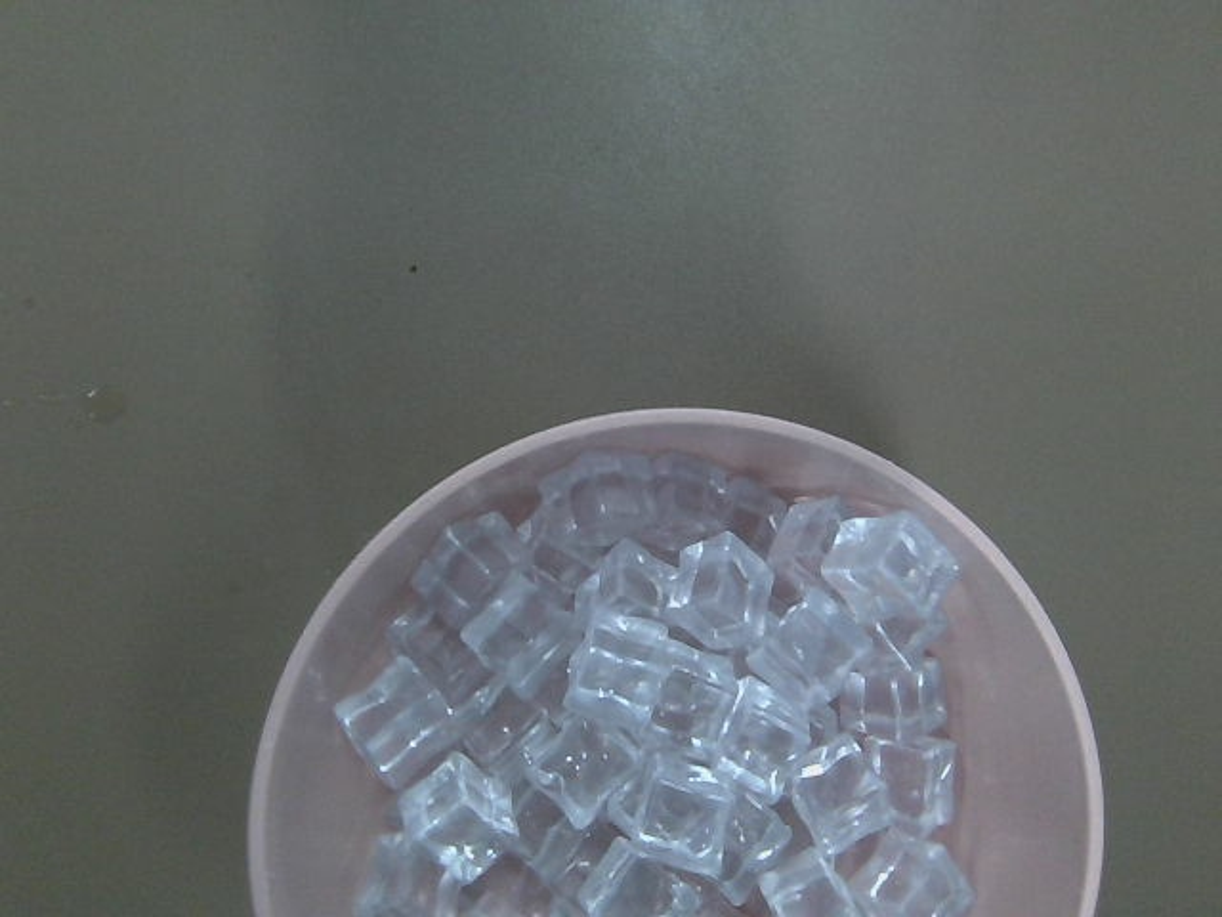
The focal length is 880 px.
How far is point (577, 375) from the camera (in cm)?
30.1
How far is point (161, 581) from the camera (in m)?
0.297
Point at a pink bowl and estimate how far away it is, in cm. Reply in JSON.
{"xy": [1024, 839], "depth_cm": 23.0}
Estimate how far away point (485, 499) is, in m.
0.231
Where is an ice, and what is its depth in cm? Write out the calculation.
Position in the image: (909, 877)
Opposite edges: (854, 874), (961, 874)
Size in the image = 961 - 854 = 107 px
Physical size: about 2.9 cm
Distance from the camera = focal length * physical size / size in the image = 880 * 2.9 / 107 = 23.9 cm
